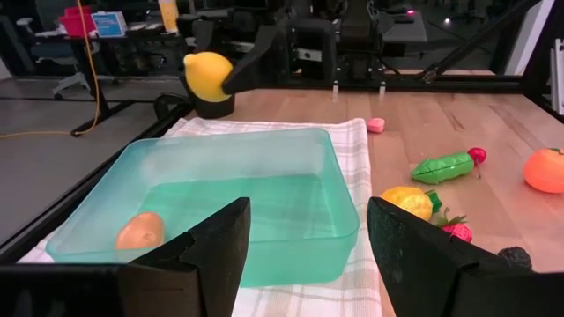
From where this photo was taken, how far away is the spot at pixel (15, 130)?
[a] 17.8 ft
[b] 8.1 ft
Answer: [b]
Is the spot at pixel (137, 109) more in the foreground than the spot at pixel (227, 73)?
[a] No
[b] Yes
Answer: [a]
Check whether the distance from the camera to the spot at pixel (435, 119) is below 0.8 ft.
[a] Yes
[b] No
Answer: [b]
